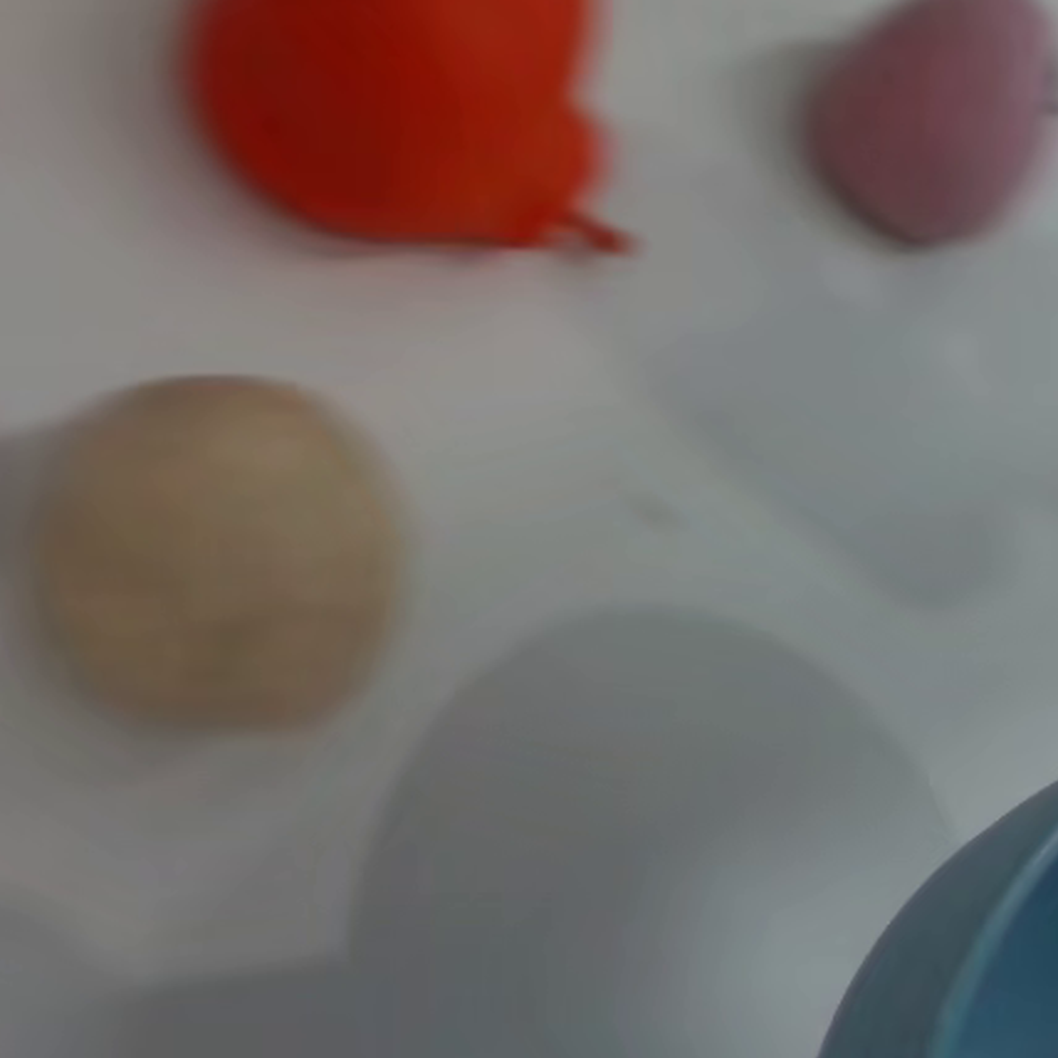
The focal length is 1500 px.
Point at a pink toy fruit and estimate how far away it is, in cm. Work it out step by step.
Position in the image: (938, 107)
Edge pixels: (863, 29), (1028, 182)
Span in pixels = √((1028 − 863)² + (182 − 29)²) = 225 px
Real span ≈ 5.4 cm
Depth = focal length × real span / span in pixels = 1500 × 5.4 / 225 = 36.0 cm
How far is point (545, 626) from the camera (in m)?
0.297
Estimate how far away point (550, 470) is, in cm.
31.1
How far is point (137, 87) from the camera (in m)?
0.303
